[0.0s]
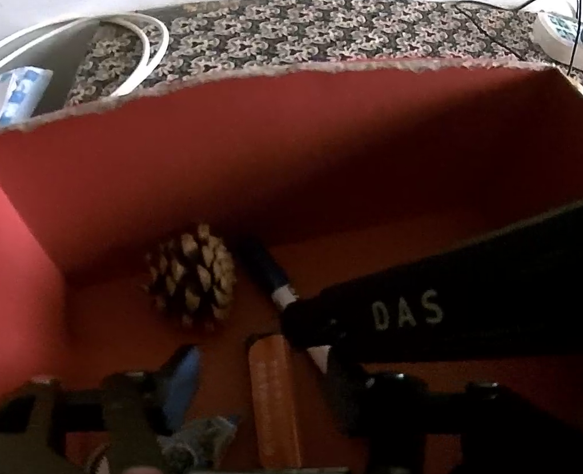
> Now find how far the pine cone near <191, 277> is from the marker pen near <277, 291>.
5.2 cm.
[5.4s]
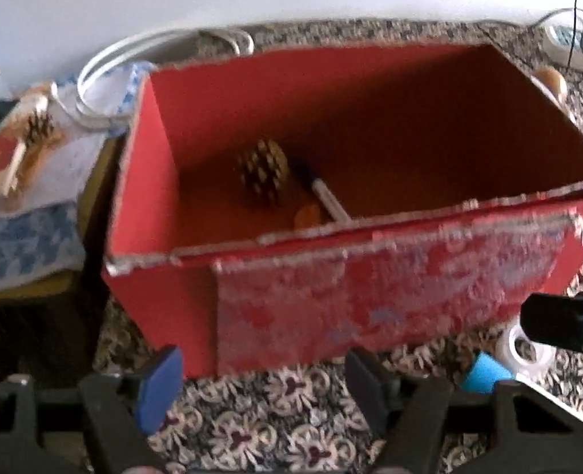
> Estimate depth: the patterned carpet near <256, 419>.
24.9 cm.
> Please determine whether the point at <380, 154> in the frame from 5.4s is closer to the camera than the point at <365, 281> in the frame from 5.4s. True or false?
False.
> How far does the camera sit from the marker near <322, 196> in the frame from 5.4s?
34.8 cm.
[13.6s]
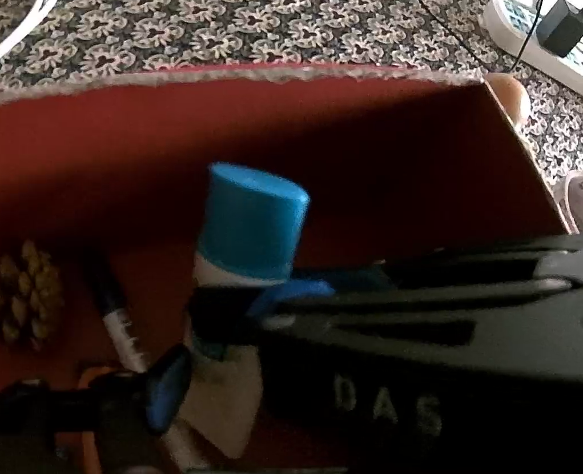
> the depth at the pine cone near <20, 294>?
14.7 cm.
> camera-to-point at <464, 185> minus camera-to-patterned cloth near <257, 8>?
-15.7 cm.
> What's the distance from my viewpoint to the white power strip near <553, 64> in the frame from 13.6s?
40.9 cm.
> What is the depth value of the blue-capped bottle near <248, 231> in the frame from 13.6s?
11.9 cm.
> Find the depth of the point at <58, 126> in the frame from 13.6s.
11.6 cm.
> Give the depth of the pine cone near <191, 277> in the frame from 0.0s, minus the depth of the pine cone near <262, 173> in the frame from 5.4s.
-13.7 cm.
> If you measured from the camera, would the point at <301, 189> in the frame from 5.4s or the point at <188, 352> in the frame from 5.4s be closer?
The point at <188, 352> in the frame from 5.4s.
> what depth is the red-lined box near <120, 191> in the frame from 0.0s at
17.7 cm.
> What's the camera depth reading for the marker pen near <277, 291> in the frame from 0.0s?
22.4 cm.
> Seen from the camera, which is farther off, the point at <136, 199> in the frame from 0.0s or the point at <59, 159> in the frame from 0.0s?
The point at <136, 199> in the frame from 0.0s.
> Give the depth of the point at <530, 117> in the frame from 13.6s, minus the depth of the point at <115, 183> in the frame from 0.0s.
20.5 cm.
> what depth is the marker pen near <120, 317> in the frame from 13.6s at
18.8 cm.
